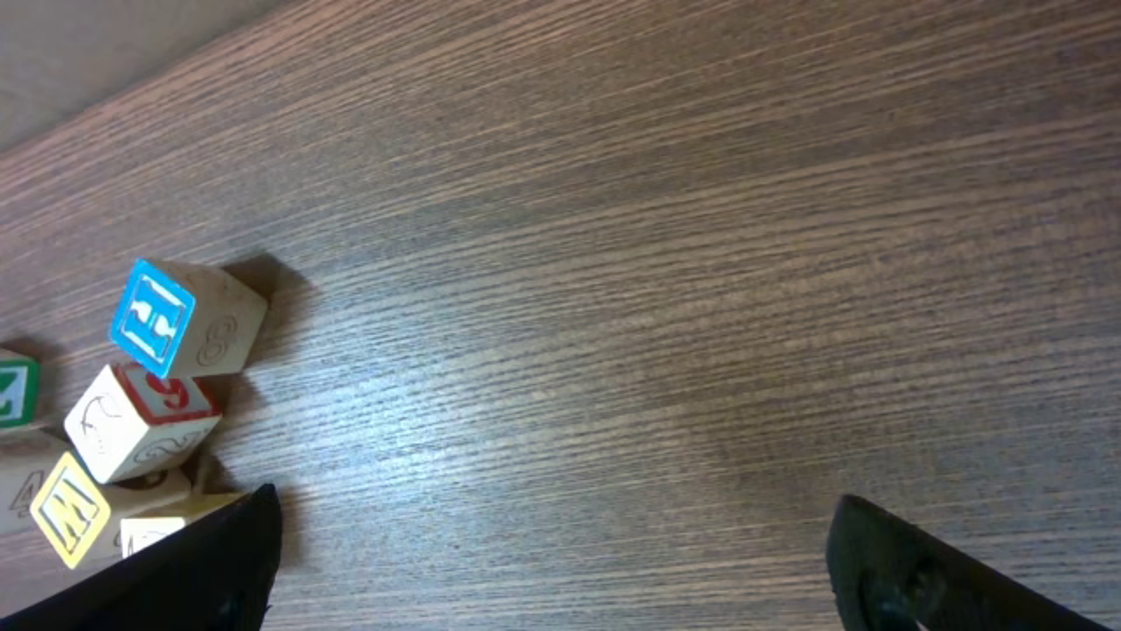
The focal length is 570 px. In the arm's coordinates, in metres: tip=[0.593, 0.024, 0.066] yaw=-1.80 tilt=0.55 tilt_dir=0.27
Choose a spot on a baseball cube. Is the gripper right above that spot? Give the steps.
Baseball cube: pixel (79, 507)
Going straight down, the gripper lands at: (624, 446)
Gap right in the picture ≈ -0.178 m
Gap up in the picture ≈ -0.027 m
Picture right, in the arm's axes = (cos(yaw), sin(yaw)) = (cos(-1.80), sin(-1.80)) = (-0.227, -0.974)
Picture up, in the arm's axes = (-sin(yaw), cos(yaw)) = (0.974, -0.227)
Move = gap right × picture right + gap up × picture up = -0.178 × (-0.227, -0.974) + (-0.027) × (0.974, -0.227) = (0.014, 0.180) m
Goal = tip + move = (0.593, 0.024) + (0.014, 0.180) = (0.607, 0.204) m
Distance to move = √(0.014² + 0.180²) = 0.181 m
Lined up (within 0.02 m)? 0.181 ≥ 0.02, so no
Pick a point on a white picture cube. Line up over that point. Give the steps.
White picture cube: pixel (32, 449)
Going straight down, the gripper lands at: (624, 446)
Gap right in the picture ≈ -0.235 m
Gap up in the picture ≈ -0.015 m
Picture right, in the arm's axes = (cos(yaw), sin(yaw)) = (cos(-1.80), sin(-1.80)) = (-0.227, -0.974)
Picture up, in the arm's axes = (-sin(yaw), cos(yaw)) = (0.974, -0.227)
Move = gap right × picture right + gap up × picture up = -0.235 × (-0.227, -0.974) + (-0.015) × (0.974, -0.227) = (0.039, 0.232) m
Goal = tip + move = (0.593, 0.024) + (0.039, 0.232) = (0.632, 0.256) m
Distance to move = √(0.039² + 0.232²) = 0.235 m
Lined up before the move (within 0.02 m)? 0.235 ≥ 0.02, so no
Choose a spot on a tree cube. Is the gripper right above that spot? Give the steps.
Tree cube: pixel (184, 326)
Going straight down, the gripper lands at: (624, 446)
Gap right in the picture ≈ -0.135 m
Gap up in the picture ≈ 0.033 m
Picture right, in the arm's axes = (cos(yaw), sin(yaw)) = (cos(-1.80), sin(-1.80)) = (-0.227, -0.974)
Picture up, in the arm's axes = (-sin(yaw), cos(yaw)) = (0.974, -0.227)
Move = gap right × picture right + gap up × picture up = -0.135 × (-0.227, -0.974) + 0.033 × (0.974, -0.227) = (0.063, 0.124) m
Goal = tip + move = (0.593, 0.024) + (0.063, 0.124) = (0.656, 0.148) m
Distance to move = √(0.063² + 0.124²) = 0.139 m
Lined up (within 0.02 m)? 0.139 ≥ 0.02, so no
